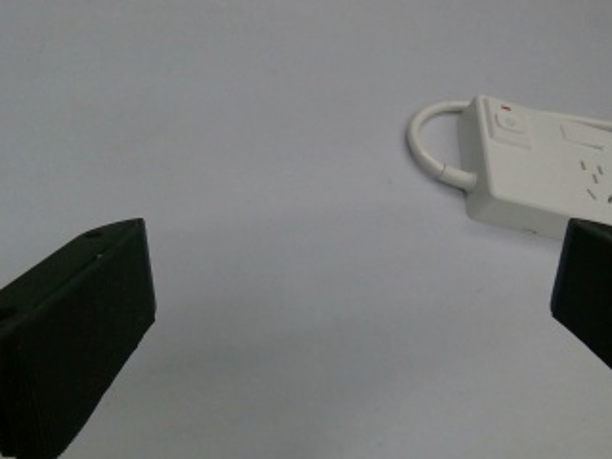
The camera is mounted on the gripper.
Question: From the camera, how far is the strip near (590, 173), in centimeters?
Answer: Roughly 25.0 cm.

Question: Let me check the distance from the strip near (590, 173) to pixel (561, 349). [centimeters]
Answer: Roughly 11.4 cm.

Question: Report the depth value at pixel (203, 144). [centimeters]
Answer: Roughly 23.0 cm.

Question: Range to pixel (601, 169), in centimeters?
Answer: Roughly 25.4 cm.

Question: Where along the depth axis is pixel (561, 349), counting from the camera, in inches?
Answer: Roughly 8.4 in.

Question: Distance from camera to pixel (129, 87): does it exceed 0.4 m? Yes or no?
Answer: No.

